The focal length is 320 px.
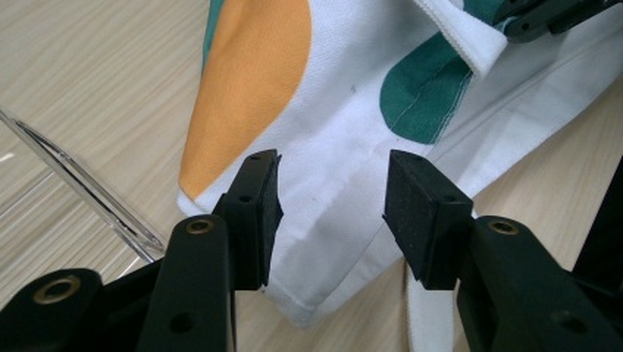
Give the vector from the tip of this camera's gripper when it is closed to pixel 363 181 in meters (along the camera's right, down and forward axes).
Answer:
(0.016, 0.001, 0.047)

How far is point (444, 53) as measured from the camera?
0.163 metres

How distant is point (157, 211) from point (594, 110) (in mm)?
280

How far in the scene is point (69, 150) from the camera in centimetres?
20.4

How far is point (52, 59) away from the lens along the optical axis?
23.7 centimetres

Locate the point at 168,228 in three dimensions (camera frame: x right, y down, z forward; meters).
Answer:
(-0.082, 0.030, 0.181)

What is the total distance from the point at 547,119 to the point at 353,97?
0.378 ft

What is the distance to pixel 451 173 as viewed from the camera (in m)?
0.166

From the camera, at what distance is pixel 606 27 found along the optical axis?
0.198m

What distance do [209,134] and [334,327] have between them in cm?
11.1

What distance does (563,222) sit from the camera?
0.576 ft

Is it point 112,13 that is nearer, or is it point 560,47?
point 560,47

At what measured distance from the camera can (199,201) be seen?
135 millimetres

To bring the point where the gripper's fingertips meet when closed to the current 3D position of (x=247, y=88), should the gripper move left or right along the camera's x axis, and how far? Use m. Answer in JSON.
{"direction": "left", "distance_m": 0.038}

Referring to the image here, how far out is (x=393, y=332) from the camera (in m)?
0.156

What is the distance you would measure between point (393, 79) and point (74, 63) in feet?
0.759

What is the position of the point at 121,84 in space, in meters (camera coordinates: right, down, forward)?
(-0.135, -0.065, 0.225)

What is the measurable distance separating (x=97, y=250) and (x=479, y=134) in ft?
0.730

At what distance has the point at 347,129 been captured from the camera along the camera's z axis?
159 mm

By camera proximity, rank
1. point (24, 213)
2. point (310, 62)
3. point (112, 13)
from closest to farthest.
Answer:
point (310, 62)
point (24, 213)
point (112, 13)

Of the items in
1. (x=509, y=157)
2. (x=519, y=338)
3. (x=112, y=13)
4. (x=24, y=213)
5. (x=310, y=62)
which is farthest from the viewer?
(x=112, y=13)

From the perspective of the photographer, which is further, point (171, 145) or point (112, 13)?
point (112, 13)

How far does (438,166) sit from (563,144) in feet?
0.305

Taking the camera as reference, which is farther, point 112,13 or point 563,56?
point 112,13

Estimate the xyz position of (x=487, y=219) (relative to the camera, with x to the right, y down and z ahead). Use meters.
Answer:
(0.041, 0.010, 0.075)

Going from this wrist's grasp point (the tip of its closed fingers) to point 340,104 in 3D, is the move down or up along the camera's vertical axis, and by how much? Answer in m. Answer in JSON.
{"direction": "up", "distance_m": 0.037}

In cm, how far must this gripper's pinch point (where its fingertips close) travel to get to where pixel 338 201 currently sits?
4.5
